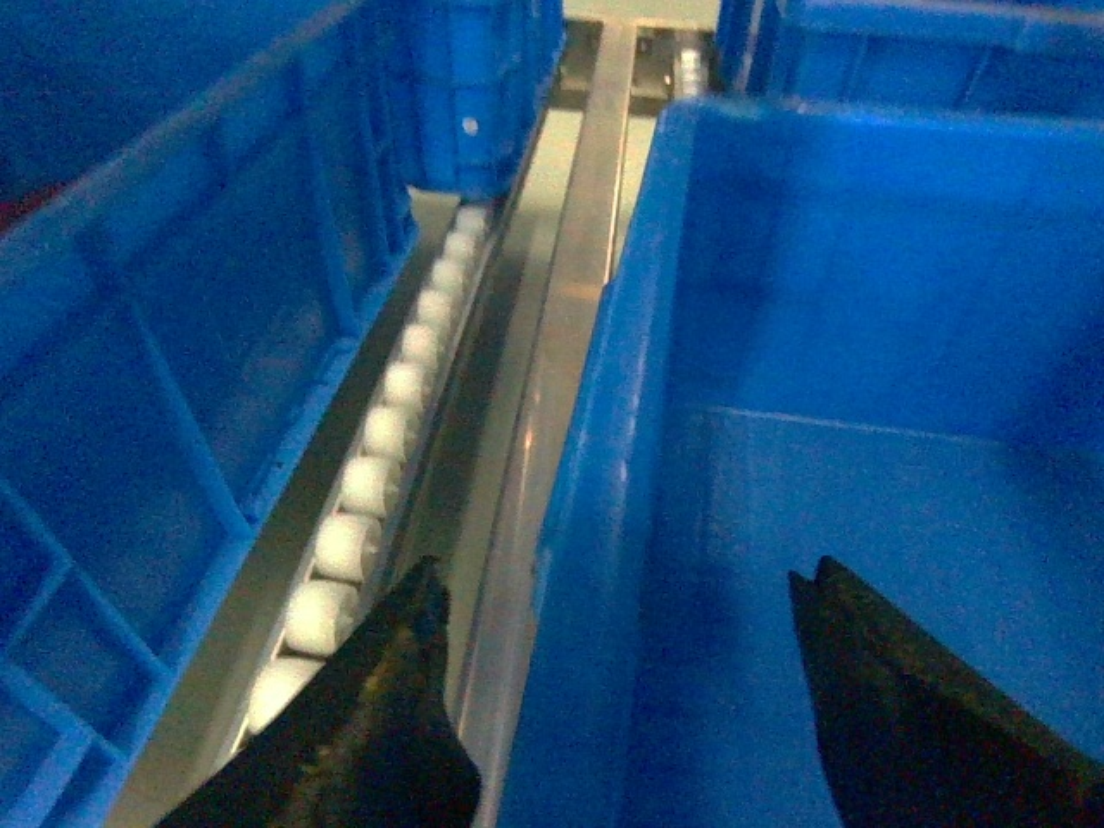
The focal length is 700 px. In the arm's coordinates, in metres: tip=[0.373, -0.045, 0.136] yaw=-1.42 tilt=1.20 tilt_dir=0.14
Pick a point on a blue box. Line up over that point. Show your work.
Blue box: pixel (968, 56)
Where the gripper would land: (622, 625)
Gap right in the picture: about 0.212 m
Gap up in the picture: about 0.343 m
Picture right, in the arm's axes = (cos(yaw), sin(yaw)) = (cos(-1.42), sin(-1.42)) = (0.150, -0.989)
Picture up, in the arm's axes = (-sin(yaw), cos(yaw)) = (0.989, 0.150)
Move = gap right * picture right + gap up * picture up = 0.212 * (0.150, -0.989) + 0.343 * (0.989, 0.150) = (0.371, -0.158) m
Goal = tip + move = (0.373, -0.045) + (0.371, -0.158) = (0.744, -0.203) m
Distance to move = sqrt(0.371^2 + (-0.158)^2) = 0.403 m
Lined up to begin with (within 0.02 m)? 0.403 >= 0.02, so no
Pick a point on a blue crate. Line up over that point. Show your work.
Blue crate: pixel (846, 363)
Where the gripper would land: (622, 625)
Gap right in the picture: about 0.127 m
Gap up in the picture: about 0.183 m
Picture right, in the arm's axes = (cos(yaw), sin(yaw)) = (cos(-1.42), sin(-1.42)) = (0.150, -0.989)
Picture up, in the arm's axes = (-sin(yaw), cos(yaw)) = (0.989, 0.150)
Move = gap right * picture right + gap up * picture up = 0.127 * (0.150, -0.989) + 0.183 * (0.989, 0.150) = (0.200, -0.098) m
Goal = tip + move = (0.373, -0.045) + (0.200, -0.098) = (0.573, -0.143) m
Distance to move = sqrt(0.200^2 + (-0.098)^2) = 0.223 m
Lined up to begin with (within 0.02 m)? 0.223 >= 0.02, so no
